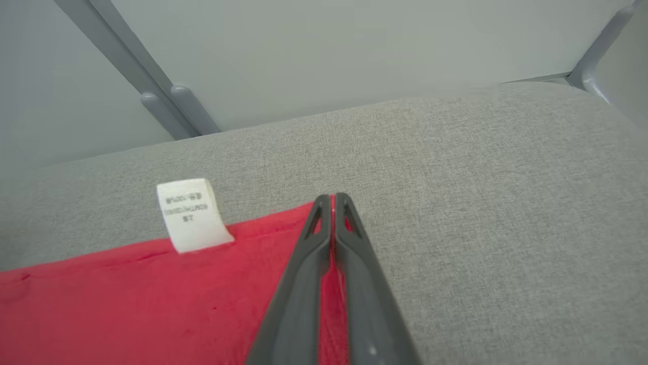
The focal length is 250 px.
**What's the camera's distance to point (495,151), in millimetres?**
195 millimetres

**What distance separates point (336,124) from the camera, in millimetres?**
229 millimetres

**Camera-to-point (346,119) range, in millimetres?**
232 millimetres

**I need the actual distance from point (336,124) to point (147,274), not the on-screen one. [millimetres]**
183 millimetres

**depth check: point (95,22) vs point (148,92), which is farther**
point (148,92)

**what is distance of point (147,274) to the camera
[millimetres]**
160 millimetres

